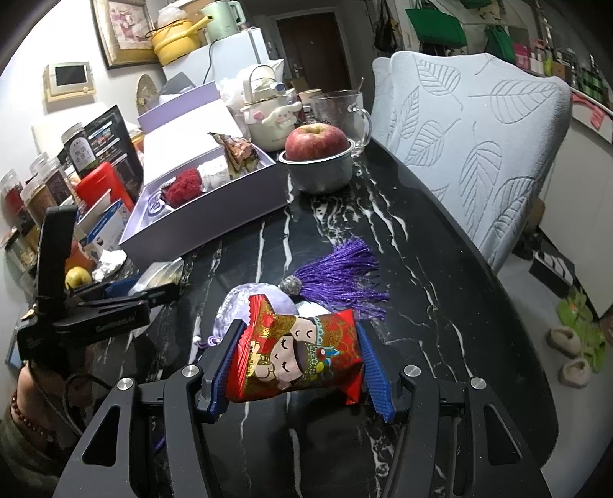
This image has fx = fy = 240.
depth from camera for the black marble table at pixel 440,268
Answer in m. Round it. Around 0.18 m.
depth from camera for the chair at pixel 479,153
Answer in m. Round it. Around 0.26 m.
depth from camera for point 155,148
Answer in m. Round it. Around 0.42 m.
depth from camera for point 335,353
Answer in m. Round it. Around 0.10 m.
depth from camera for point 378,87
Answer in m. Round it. Around 0.74 m.
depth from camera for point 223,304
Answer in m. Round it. Around 0.17 m.
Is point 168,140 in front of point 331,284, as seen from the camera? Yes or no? No
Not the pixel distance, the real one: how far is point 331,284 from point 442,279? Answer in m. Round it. It's about 0.09 m.
